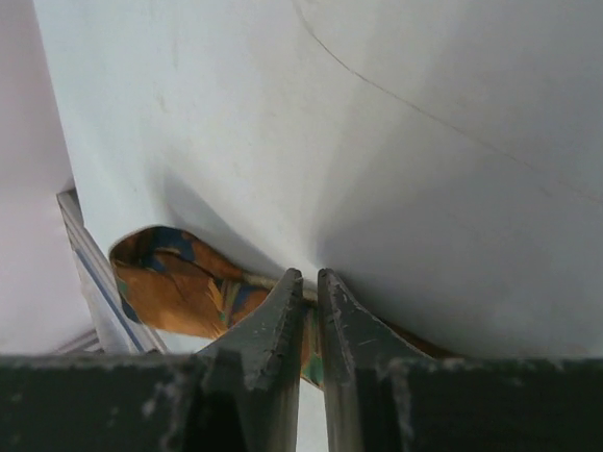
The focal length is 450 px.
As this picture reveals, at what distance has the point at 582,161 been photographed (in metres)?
0.08

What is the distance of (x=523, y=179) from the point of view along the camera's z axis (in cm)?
8.6

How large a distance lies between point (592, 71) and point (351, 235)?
0.08 metres

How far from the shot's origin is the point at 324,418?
0.19m

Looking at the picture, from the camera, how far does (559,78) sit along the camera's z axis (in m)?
0.07

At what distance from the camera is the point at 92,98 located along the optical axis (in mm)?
269

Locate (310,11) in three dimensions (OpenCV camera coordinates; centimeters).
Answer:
(0.2, -5.3, 11.0)

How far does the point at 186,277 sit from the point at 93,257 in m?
0.32

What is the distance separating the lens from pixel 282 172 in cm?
14.7

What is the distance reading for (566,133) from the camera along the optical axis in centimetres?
7.7

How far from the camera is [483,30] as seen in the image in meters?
0.08

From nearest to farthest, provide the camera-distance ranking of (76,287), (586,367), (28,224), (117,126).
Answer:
(586,367) → (117,126) → (28,224) → (76,287)

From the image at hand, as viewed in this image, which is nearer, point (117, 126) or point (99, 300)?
point (117, 126)

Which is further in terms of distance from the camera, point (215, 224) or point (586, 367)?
point (215, 224)

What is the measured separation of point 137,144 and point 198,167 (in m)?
0.07

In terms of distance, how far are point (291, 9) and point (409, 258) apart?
7.2 cm

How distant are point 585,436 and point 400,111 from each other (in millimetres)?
82

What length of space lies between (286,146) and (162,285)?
9.4 cm

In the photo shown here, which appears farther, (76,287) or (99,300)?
(76,287)

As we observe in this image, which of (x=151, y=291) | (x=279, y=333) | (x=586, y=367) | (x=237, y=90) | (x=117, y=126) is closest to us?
(x=586, y=367)

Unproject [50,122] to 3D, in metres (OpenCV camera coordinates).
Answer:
(-0.240, -0.099, 0.431)

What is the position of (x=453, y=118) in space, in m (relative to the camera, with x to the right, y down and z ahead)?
(0.032, -0.022, 0.092)

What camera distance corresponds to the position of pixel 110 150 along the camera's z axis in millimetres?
280
